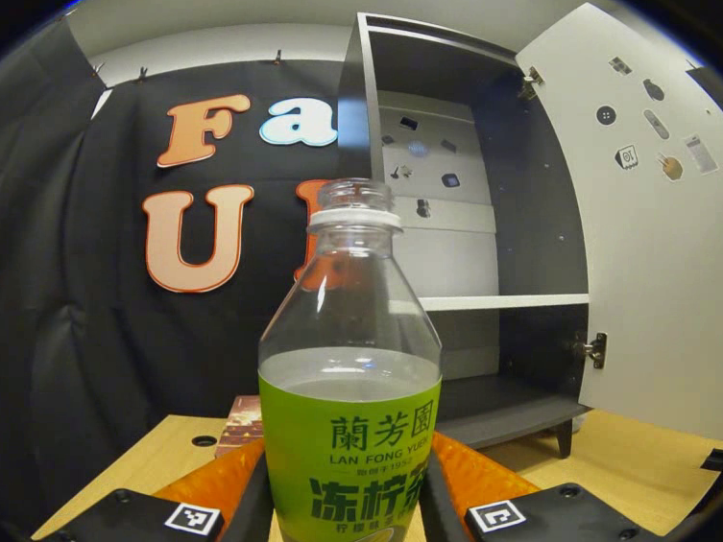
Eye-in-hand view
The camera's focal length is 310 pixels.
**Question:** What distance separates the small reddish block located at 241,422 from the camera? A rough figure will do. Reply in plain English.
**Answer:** Somewhere near 16 in.

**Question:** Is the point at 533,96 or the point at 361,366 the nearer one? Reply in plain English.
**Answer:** The closer one is the point at 361,366.

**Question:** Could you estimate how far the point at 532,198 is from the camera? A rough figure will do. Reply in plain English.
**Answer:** The camera is 21 in from the point at 532,198.

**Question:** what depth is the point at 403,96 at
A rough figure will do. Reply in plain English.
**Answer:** 27 in or so.

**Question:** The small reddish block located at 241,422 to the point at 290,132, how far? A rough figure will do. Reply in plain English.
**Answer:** Close to 32 in.

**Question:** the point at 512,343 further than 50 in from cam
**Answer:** No

